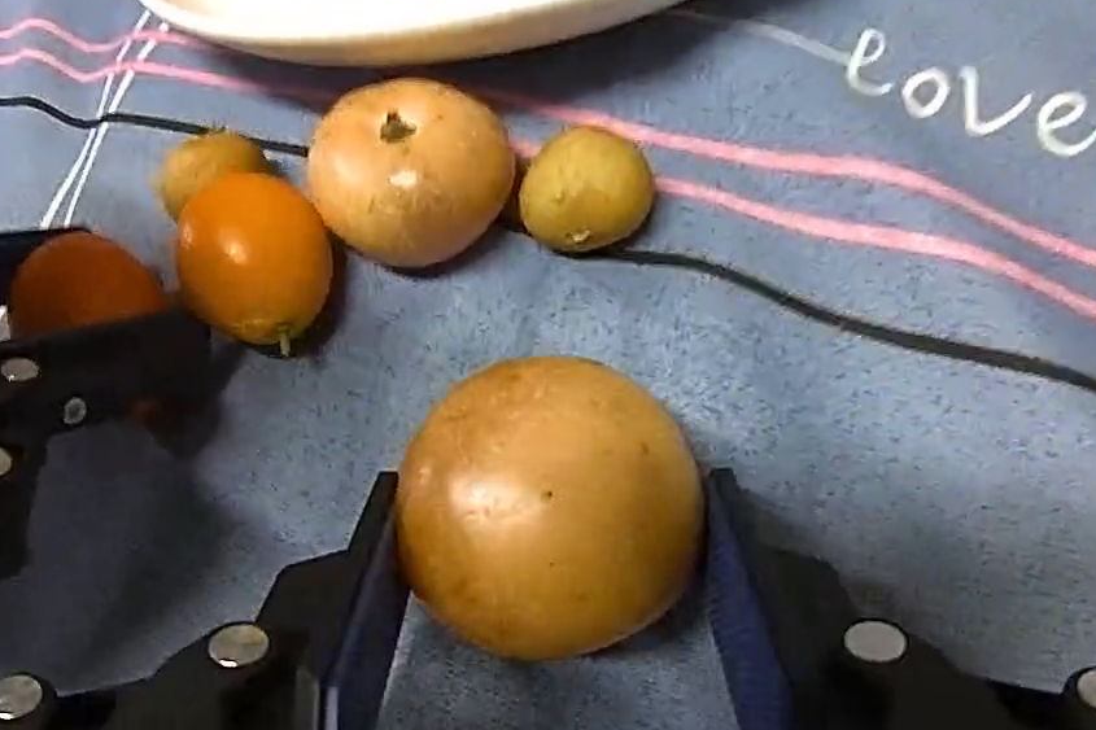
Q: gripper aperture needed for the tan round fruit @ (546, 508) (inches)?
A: 1.7 in.
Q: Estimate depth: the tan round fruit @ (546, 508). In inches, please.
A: 3.9 in.
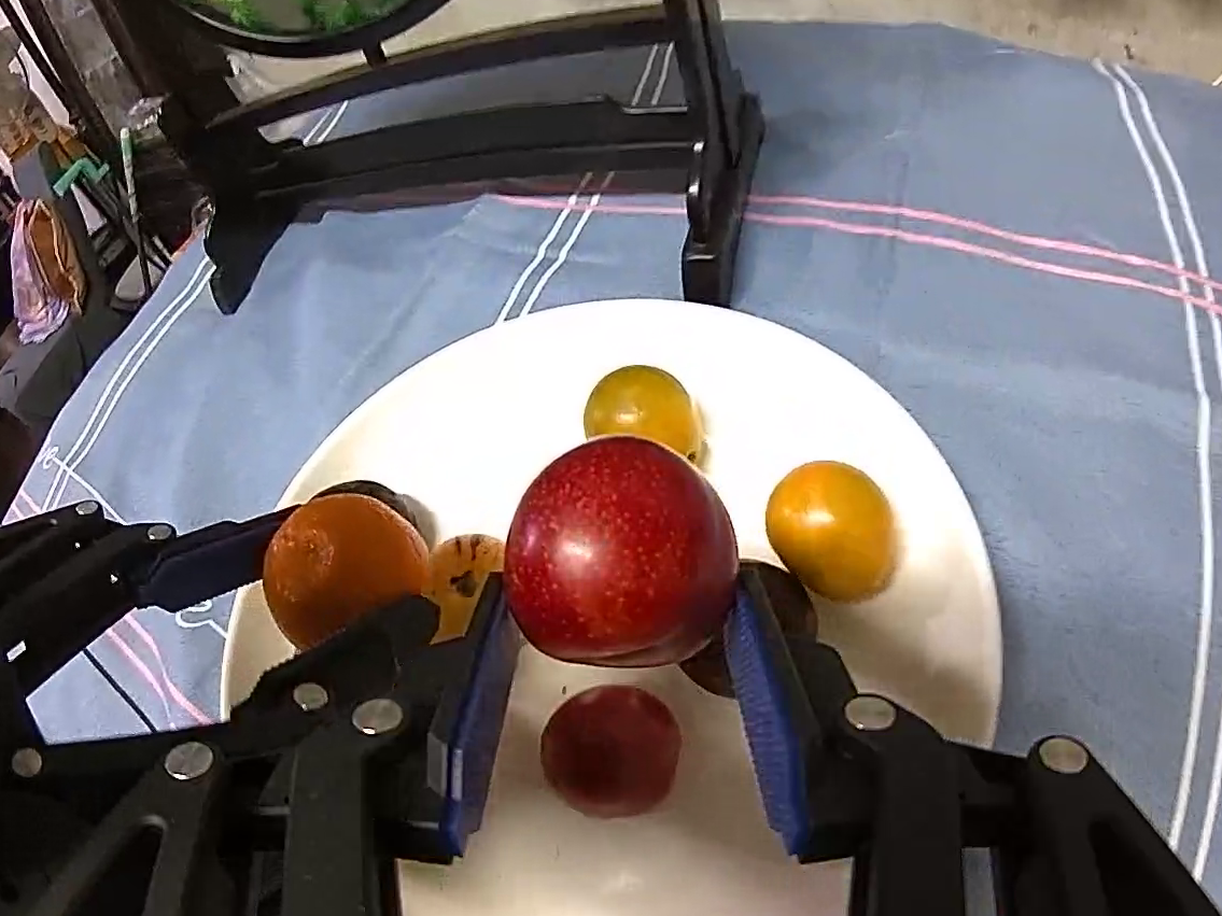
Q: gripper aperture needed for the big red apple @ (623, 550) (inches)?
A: 1.6 in.
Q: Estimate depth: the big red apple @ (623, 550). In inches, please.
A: 3.9 in.
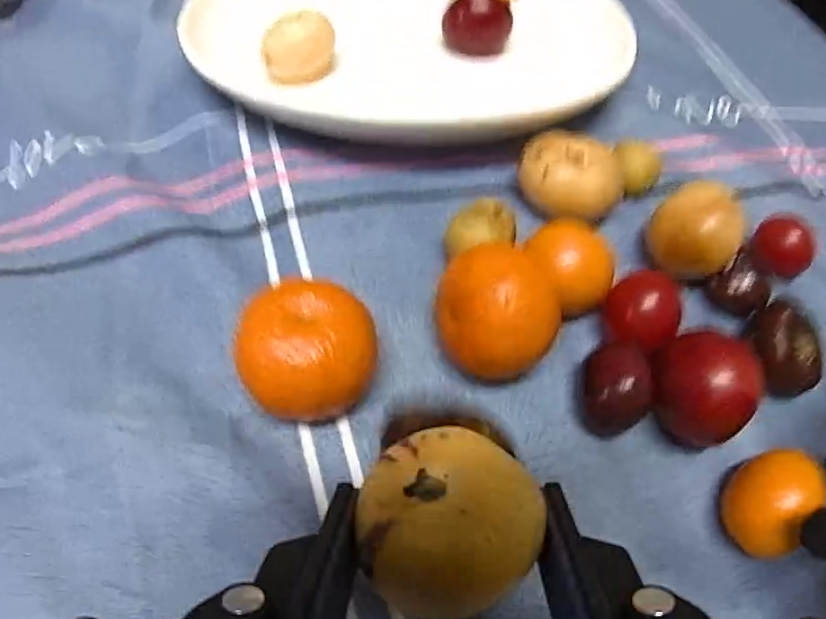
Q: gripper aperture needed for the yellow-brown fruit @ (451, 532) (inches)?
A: 1.5 in.
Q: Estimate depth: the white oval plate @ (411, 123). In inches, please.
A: 8.0 in.
